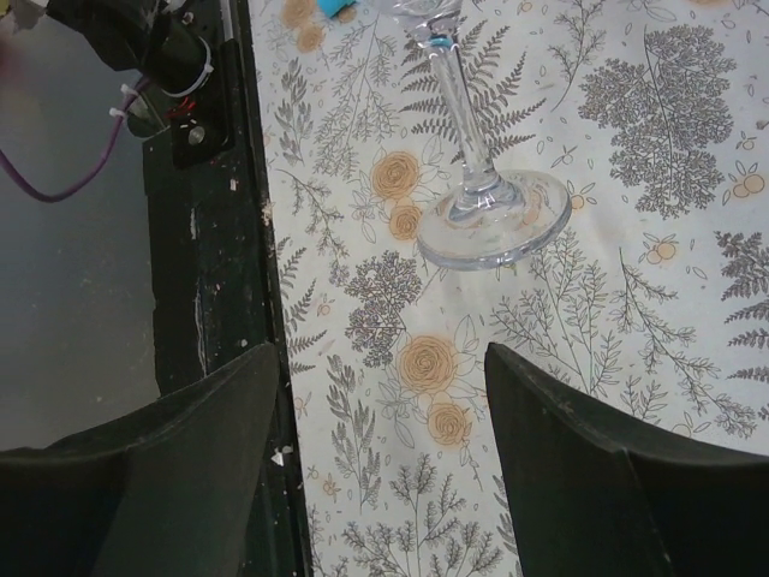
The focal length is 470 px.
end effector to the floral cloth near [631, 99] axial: 0.214 m
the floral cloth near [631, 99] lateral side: Right
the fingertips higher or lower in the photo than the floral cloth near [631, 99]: Lower
